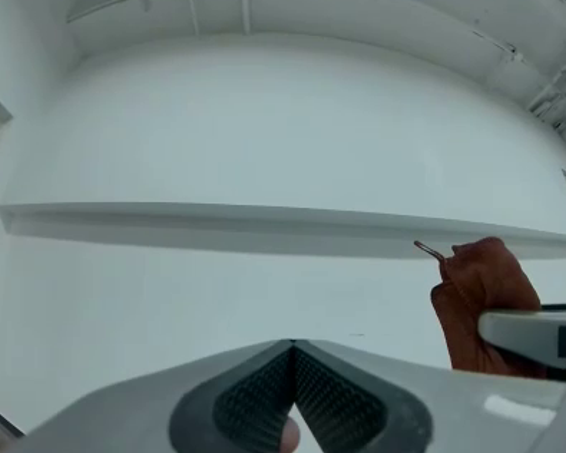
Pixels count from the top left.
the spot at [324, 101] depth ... 1.050 m
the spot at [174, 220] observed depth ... 0.923 m
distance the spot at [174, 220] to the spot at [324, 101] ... 0.966 m
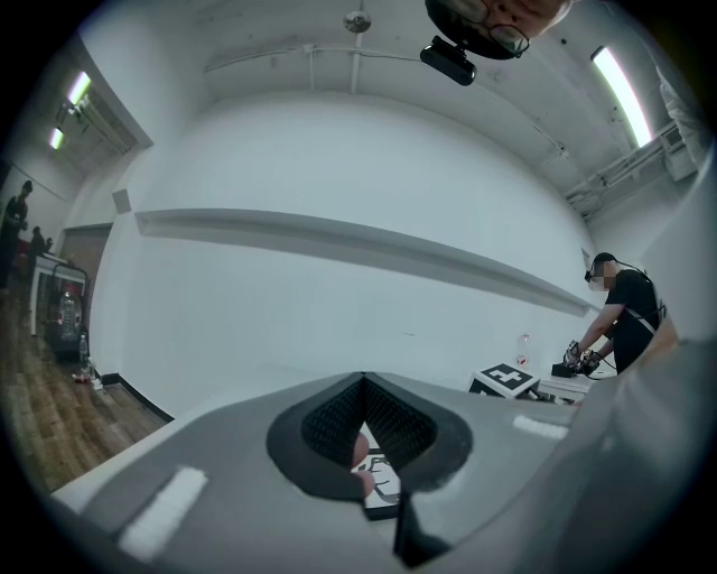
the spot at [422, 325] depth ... 0.879 m
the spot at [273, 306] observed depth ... 0.803 m
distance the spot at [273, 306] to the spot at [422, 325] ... 0.794 m
